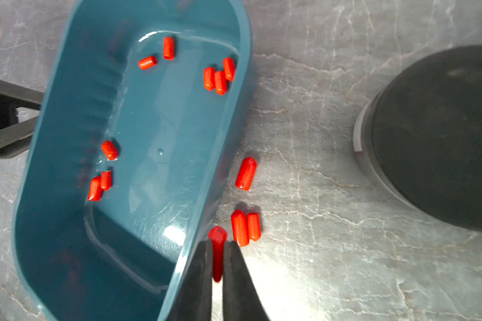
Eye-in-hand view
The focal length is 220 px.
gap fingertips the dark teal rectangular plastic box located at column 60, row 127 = 182 millimetres
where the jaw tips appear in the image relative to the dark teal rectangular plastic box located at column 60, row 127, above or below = below
